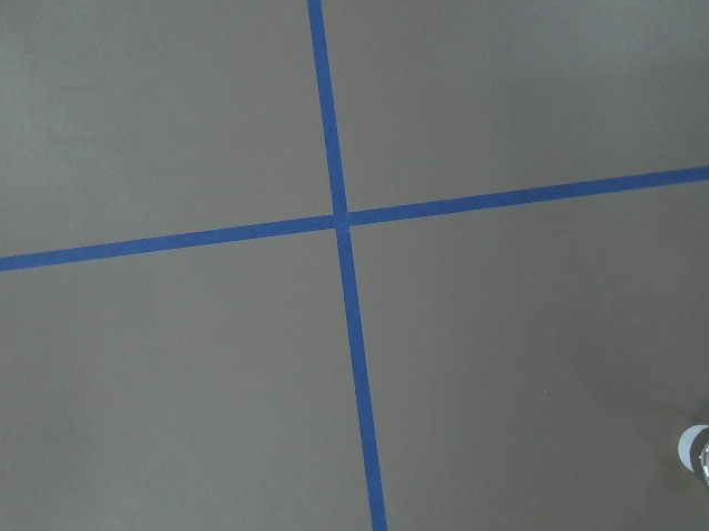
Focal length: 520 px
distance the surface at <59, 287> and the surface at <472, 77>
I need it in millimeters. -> 337 mm
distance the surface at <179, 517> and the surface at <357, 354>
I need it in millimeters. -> 168 mm
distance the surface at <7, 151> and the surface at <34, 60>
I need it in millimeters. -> 72 mm
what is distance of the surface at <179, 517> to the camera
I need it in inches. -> 14.1 in
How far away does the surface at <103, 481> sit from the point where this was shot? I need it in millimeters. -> 363 mm
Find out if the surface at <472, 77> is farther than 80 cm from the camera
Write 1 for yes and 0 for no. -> 0
